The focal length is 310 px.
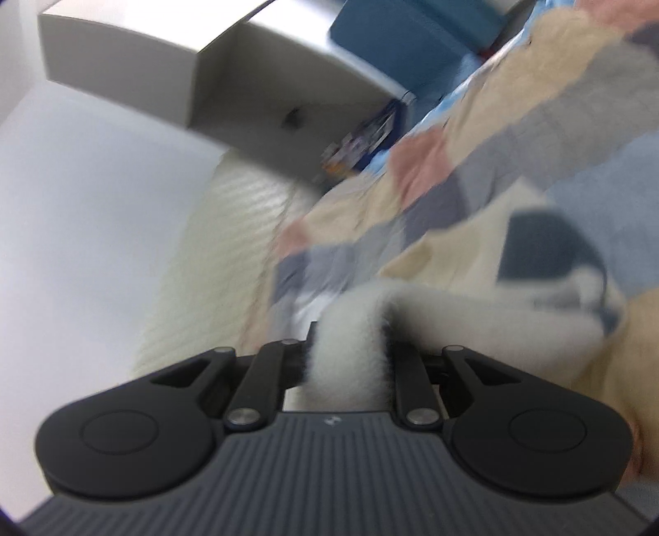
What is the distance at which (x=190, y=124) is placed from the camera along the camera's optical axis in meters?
1.242

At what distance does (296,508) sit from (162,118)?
1.584 metres

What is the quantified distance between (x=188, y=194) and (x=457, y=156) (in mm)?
1186

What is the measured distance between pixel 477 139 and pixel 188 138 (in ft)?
4.543

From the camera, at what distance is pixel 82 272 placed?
979mm

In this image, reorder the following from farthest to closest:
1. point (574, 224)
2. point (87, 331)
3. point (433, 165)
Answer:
point (87, 331) > point (433, 165) > point (574, 224)

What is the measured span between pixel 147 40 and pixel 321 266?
43.75 inches

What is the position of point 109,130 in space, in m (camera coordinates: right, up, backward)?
(-1.161, 0.644, -1.163)

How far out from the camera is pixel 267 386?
0.070 meters

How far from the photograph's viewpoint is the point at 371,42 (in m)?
1.089

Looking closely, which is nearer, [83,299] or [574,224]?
[574,224]

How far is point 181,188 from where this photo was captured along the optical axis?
4.182ft

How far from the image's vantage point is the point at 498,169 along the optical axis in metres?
0.411

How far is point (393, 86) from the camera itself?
126.6 centimetres

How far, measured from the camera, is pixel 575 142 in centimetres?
27.7

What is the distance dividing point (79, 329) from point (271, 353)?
1.346 meters

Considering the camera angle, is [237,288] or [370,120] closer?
[237,288]

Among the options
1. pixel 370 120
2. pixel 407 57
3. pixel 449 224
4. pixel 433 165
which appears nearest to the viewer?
pixel 449 224

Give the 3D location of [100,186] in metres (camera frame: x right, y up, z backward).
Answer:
(-1.097, 0.326, -1.100)

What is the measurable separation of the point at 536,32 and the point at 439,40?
76.9 cm

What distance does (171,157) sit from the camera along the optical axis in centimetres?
129.6

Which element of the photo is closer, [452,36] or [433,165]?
[433,165]

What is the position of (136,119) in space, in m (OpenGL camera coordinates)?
(-1.038, 0.713, -1.242)
